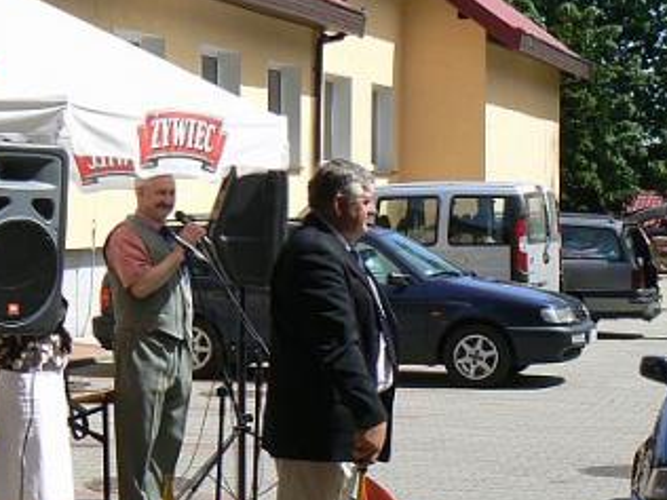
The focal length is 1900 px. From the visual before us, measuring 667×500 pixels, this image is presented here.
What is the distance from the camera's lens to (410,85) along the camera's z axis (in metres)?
34.0

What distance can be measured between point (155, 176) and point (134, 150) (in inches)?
10.5

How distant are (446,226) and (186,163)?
14.0m

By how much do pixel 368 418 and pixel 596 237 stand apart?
64.4ft

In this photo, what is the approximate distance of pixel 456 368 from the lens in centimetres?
1843

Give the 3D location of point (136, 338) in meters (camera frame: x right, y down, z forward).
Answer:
(-0.94, 0.42, 9.07)

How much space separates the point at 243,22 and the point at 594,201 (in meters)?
36.0

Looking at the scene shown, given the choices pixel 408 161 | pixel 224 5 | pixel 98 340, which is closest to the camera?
pixel 98 340

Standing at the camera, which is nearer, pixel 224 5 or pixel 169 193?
pixel 169 193

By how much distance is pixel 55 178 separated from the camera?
726cm

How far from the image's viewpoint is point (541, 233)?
22521 millimetres

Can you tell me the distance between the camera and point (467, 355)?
1841 cm

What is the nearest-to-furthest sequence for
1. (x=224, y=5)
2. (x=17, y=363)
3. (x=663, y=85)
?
(x=17, y=363), (x=224, y=5), (x=663, y=85)

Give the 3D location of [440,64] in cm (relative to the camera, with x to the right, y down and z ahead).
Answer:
(191, -332, 3398)

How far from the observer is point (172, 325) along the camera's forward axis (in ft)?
30.0

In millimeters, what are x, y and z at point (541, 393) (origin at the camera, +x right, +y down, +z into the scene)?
(1983, 1369, 18087)

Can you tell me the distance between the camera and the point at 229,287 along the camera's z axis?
890 centimetres

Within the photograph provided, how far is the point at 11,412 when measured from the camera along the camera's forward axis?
26.5 feet

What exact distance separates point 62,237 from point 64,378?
173 cm

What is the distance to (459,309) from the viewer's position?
60.3ft

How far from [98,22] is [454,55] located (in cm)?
1474

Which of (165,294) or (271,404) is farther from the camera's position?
(165,294)
